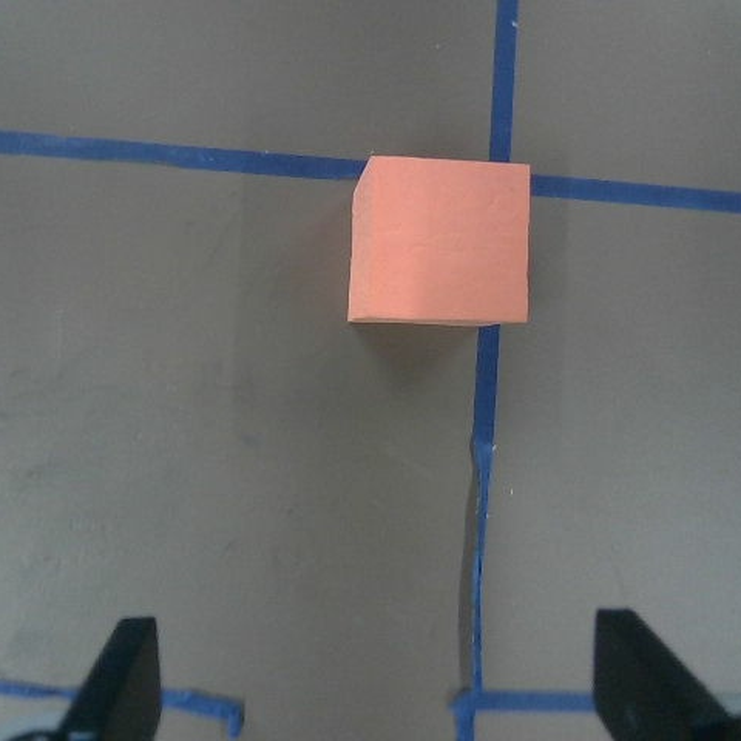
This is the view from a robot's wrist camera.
Query: The orange block within 7 centimetres of the fingers' ends?
Result: no
